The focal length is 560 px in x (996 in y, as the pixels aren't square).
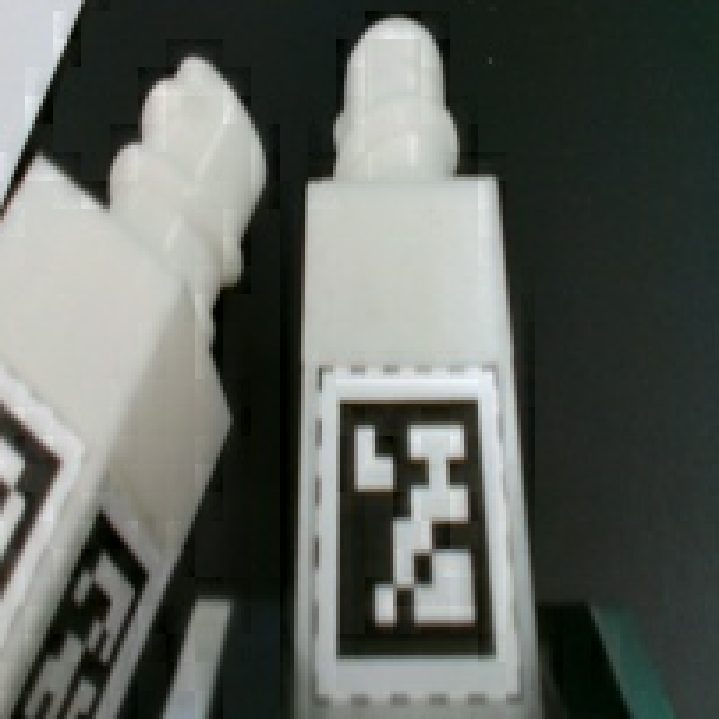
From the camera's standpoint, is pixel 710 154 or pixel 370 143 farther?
pixel 710 154

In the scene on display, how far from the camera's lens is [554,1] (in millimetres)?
137

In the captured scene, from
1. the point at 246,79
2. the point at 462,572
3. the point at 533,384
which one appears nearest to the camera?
the point at 462,572

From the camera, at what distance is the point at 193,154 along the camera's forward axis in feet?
0.308

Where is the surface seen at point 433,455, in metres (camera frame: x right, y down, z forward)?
(0.010, 0.007, 0.073)

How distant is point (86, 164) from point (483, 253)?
9.3 centimetres

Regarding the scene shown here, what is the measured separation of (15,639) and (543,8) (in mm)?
129

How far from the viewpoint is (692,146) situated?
0.125 meters

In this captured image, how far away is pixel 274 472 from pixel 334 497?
3.7 centimetres

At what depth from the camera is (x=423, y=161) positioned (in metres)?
0.086

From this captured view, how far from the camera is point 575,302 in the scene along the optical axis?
114mm

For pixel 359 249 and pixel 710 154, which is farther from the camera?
pixel 710 154

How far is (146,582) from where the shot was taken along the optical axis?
0.281 ft

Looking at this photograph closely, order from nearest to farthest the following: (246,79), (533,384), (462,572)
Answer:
1. (462,572)
2. (533,384)
3. (246,79)

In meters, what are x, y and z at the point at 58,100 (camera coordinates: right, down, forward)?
(-0.069, -0.033, 0.129)

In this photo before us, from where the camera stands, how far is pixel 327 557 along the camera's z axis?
0.069 metres

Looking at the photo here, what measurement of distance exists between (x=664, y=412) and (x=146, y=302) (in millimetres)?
94

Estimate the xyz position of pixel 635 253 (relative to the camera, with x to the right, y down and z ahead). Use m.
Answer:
(0.058, -0.013, 0.117)

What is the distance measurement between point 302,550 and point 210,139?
47 mm

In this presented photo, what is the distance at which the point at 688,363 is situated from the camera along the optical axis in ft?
0.362

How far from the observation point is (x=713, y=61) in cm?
13.1

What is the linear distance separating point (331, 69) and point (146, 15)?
0.149 ft

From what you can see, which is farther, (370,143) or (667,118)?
(667,118)
